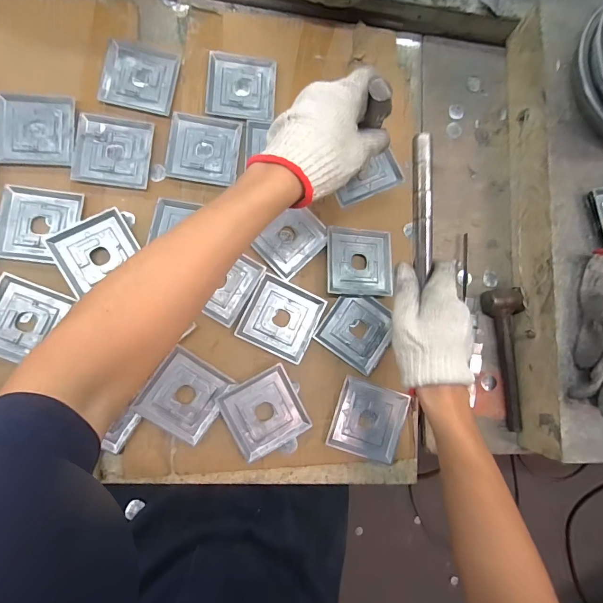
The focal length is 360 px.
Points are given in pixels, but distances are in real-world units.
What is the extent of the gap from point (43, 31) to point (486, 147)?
2.045ft

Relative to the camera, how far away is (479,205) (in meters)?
0.53

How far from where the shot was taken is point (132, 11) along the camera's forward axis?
1.596 feet

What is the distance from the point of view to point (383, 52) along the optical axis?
20.73 inches

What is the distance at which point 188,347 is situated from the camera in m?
0.45

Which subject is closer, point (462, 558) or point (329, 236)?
point (462, 558)

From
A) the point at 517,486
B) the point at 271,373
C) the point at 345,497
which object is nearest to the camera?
the point at 271,373

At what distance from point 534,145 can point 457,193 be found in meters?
0.11

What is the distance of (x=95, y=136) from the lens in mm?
458

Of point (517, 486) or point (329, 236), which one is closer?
point (329, 236)

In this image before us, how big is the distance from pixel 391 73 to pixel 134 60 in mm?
355

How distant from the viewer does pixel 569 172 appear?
1.547 feet

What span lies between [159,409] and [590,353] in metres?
0.51

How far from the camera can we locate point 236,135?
483 mm

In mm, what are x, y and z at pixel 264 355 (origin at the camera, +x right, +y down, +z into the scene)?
(-47, 69, 454)

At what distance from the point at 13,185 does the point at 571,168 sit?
705 millimetres

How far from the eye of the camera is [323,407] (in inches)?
17.98

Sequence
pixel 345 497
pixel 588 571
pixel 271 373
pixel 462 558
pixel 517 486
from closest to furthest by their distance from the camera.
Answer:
pixel 462 558 < pixel 271 373 < pixel 345 497 < pixel 517 486 < pixel 588 571

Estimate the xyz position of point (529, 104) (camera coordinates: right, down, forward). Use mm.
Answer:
(322, -278, 510)

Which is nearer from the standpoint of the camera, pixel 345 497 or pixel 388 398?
pixel 388 398

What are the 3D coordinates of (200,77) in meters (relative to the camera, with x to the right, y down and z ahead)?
(-0.136, -0.303, 0.488)

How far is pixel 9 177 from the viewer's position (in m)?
0.44

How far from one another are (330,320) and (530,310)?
267 mm
